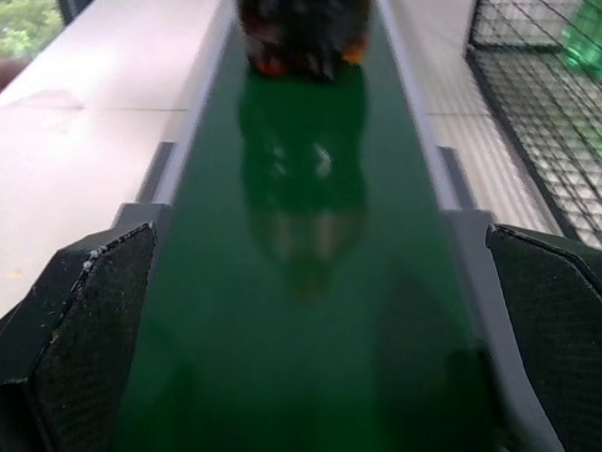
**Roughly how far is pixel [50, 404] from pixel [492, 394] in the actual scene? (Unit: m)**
About 0.09 metres.

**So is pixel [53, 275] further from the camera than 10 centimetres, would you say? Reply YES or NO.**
NO.

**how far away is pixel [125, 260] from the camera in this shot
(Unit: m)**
About 0.08 metres.

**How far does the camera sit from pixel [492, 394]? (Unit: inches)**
About 4 inches.

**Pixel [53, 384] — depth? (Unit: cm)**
About 6 centimetres.

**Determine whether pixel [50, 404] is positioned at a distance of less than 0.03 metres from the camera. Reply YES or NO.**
NO.

